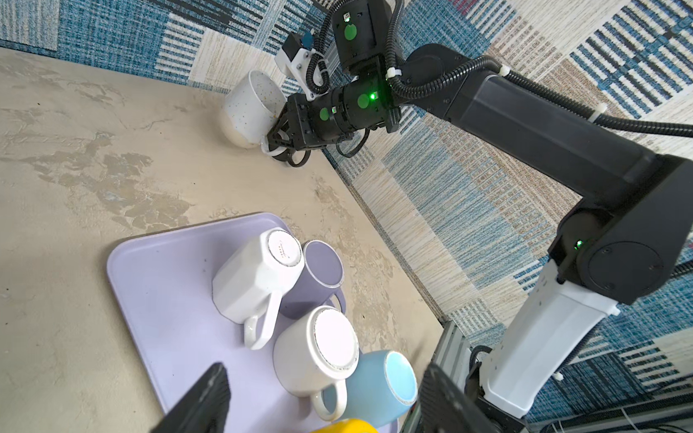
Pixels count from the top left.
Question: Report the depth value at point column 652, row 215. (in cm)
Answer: Somewhere near 26.3 centimeters.

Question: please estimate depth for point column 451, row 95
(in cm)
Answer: It's about 30.4 centimeters away.

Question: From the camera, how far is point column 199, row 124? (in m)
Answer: It's 0.512 meters away.

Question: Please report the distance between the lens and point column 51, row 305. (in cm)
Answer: 23.7 centimeters, roughly.

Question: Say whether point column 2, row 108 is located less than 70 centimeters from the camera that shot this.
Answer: yes

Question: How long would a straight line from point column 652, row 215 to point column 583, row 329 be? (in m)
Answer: Looks like 0.128 meters.

